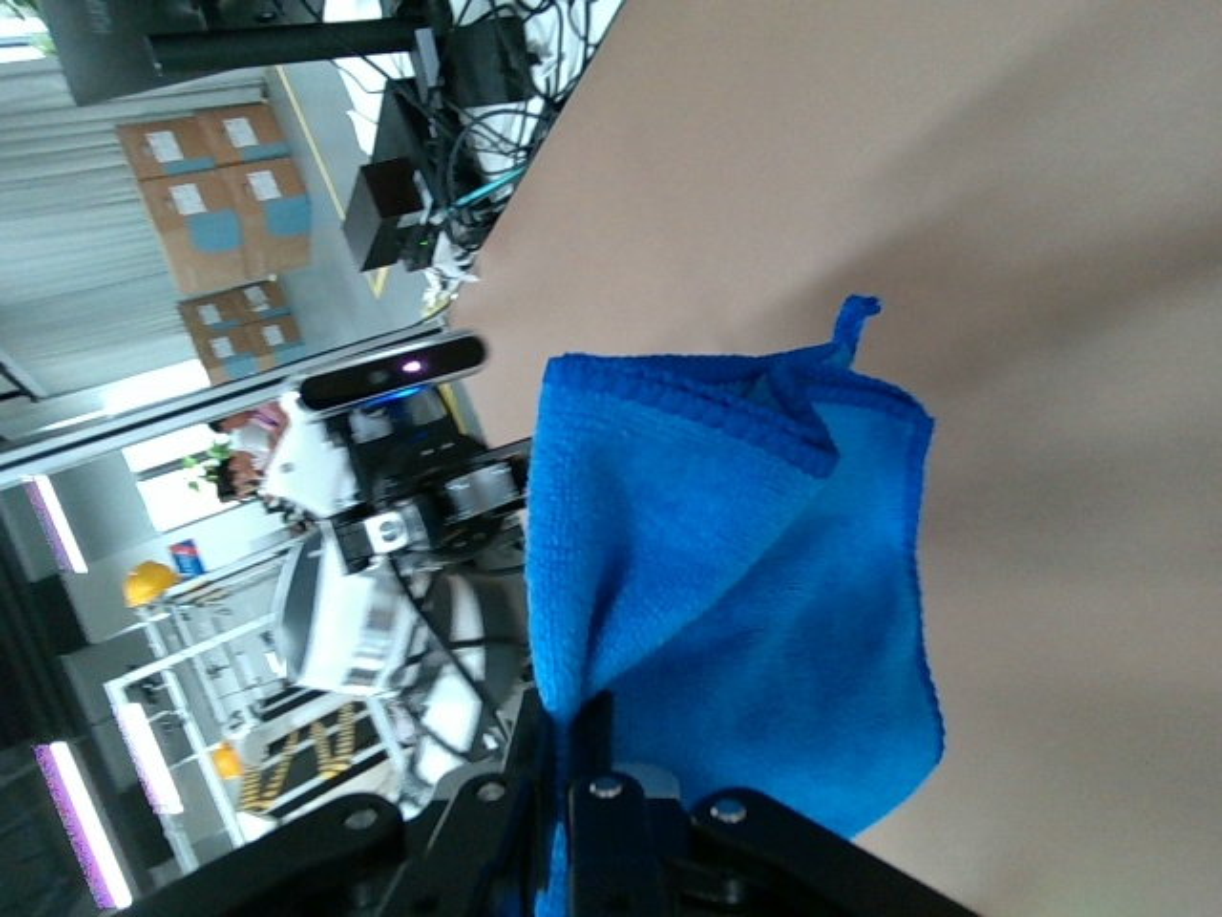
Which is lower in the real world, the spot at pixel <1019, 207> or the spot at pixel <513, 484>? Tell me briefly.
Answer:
It's the spot at pixel <1019, 207>.
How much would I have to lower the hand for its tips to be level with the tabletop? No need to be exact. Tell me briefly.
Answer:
The drop is 37 cm.
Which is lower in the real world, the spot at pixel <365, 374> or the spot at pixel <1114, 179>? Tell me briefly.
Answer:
It's the spot at pixel <1114, 179>.
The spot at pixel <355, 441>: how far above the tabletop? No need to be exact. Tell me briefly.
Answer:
Its height is 36 cm.
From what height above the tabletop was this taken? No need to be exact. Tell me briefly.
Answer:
It's 42 cm up.
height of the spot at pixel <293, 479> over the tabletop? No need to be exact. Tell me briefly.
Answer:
It's 39 cm up.
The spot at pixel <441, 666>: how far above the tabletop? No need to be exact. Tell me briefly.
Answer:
Its height is 36 cm.
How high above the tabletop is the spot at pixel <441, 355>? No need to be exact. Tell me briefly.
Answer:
It's 30 cm up.
